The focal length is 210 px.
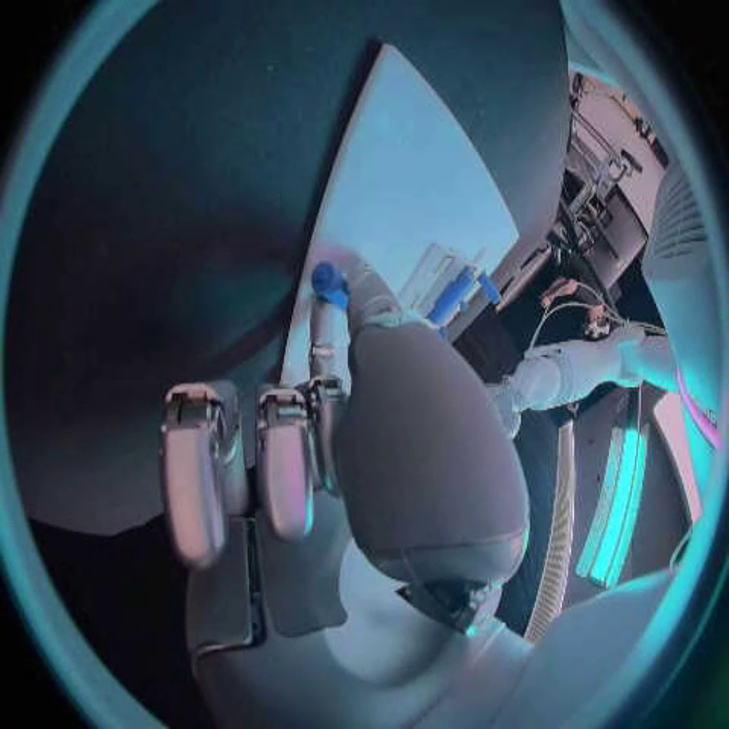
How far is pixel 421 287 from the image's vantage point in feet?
0.573

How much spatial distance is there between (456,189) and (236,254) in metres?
0.142

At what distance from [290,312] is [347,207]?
61 mm

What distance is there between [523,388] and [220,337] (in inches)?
18.85

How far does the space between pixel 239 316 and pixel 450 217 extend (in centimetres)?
15.9

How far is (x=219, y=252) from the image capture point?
6.6 cm

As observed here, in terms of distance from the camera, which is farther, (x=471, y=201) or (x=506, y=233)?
(x=506, y=233)

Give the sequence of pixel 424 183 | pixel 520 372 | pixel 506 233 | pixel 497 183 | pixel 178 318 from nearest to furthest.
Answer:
pixel 178 318 < pixel 424 183 < pixel 497 183 < pixel 506 233 < pixel 520 372

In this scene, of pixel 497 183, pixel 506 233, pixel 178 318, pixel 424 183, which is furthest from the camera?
pixel 506 233

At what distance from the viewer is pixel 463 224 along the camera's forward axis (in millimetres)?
154

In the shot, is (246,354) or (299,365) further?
(299,365)

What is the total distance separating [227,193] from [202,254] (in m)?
0.022

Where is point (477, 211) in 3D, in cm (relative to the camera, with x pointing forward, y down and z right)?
(15.1, -11.1, 10.8)

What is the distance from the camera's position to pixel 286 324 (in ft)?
0.413

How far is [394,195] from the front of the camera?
9.6cm

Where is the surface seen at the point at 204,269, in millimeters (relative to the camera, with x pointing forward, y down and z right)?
(66, -31, -64)

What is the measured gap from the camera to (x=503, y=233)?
0.743 ft

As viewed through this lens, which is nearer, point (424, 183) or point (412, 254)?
point (424, 183)

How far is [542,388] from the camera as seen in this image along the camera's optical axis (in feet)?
1.049

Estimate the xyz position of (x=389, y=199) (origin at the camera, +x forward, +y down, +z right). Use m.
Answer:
(0.096, -0.070, 0.016)

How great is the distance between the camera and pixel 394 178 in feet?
0.286

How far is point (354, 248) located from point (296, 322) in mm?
52

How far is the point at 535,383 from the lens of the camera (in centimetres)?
32.8
